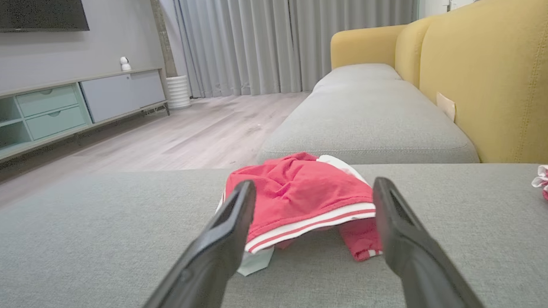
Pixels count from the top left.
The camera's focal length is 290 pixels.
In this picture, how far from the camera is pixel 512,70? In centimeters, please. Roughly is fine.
53
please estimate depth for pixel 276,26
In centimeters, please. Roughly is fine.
386
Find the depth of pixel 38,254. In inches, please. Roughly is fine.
15
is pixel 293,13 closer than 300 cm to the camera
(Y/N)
N.
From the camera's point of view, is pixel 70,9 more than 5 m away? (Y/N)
N.
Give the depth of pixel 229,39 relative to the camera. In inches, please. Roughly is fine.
162
